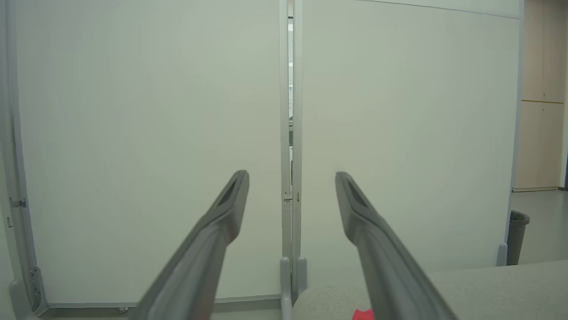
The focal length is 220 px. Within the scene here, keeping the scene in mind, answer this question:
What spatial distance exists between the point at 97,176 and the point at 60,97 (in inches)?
12.29

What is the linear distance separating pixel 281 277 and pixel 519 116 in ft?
3.989

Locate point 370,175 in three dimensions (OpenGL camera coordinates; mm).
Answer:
(344, -64, -861)

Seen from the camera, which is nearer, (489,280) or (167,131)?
(489,280)

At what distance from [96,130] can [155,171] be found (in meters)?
0.252

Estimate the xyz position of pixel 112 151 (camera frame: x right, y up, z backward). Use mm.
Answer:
(-620, 29, -772)

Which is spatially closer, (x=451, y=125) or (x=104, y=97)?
(x=104, y=97)

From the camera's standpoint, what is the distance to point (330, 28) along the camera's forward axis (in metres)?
0.824

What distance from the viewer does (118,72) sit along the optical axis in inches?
29.79

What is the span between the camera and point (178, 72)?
2.558 feet

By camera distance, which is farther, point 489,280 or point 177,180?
point 177,180

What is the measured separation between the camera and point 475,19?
84.7 cm

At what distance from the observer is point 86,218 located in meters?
0.777

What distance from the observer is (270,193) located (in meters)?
0.841

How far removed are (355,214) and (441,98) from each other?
102.2cm

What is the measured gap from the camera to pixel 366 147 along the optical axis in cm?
85.5

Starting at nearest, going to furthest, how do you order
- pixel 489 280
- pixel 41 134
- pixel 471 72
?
1. pixel 489 280
2. pixel 41 134
3. pixel 471 72

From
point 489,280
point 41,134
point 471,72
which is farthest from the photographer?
point 471,72

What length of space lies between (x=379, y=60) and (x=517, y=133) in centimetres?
69.1

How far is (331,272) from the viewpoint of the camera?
875mm

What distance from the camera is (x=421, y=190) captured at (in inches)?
34.48

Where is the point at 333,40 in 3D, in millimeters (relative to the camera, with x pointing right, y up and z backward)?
(190, 455, -826)

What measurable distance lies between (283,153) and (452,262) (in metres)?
0.860
